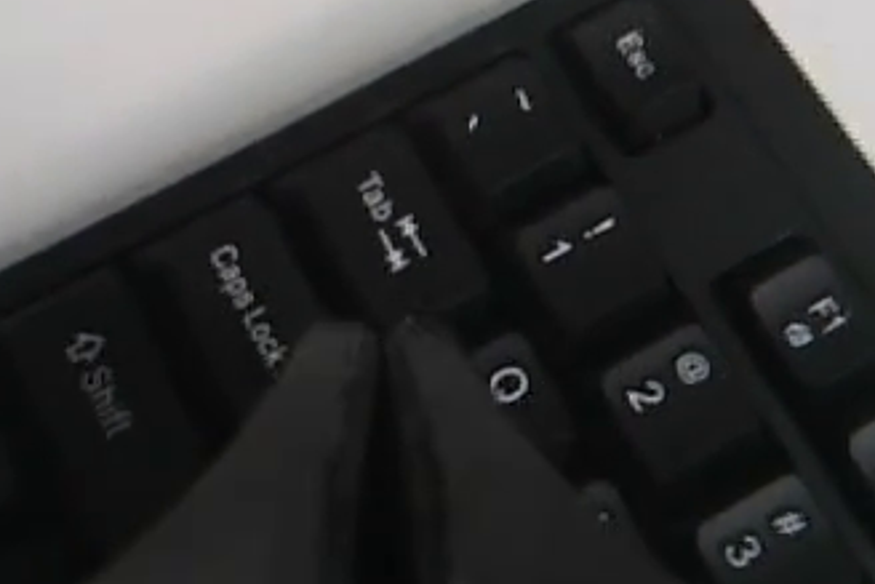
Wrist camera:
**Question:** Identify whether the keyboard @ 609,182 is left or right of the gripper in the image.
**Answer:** right

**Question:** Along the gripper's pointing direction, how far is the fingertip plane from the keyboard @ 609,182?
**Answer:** Estimated 0.046 metres.

